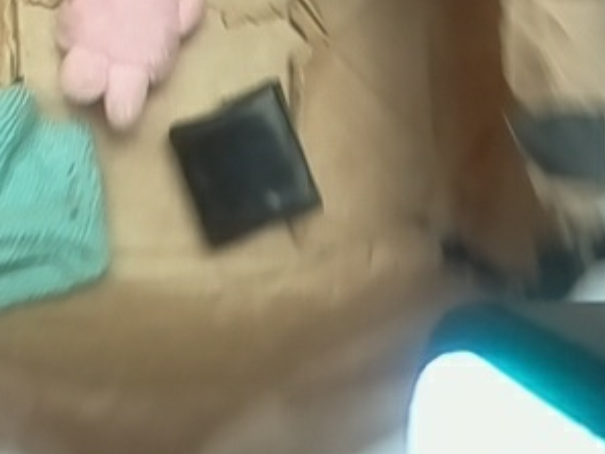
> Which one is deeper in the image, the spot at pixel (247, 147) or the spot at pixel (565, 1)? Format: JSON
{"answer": "spot at pixel (247, 147)"}
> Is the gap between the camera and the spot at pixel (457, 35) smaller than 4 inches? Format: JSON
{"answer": false}
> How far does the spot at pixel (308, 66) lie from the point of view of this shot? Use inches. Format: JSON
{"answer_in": 10.0}
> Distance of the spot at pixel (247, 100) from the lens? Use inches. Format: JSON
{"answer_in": 9.0}
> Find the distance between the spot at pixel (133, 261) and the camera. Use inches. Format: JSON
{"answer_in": 9.6}
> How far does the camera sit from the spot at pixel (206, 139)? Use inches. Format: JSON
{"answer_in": 8.9}
